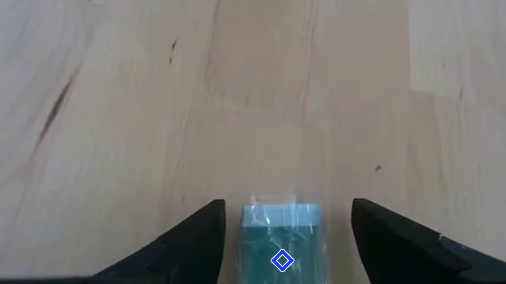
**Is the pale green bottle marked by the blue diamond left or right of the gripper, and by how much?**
Left: 3 mm.

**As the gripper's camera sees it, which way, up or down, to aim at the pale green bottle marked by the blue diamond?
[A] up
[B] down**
B

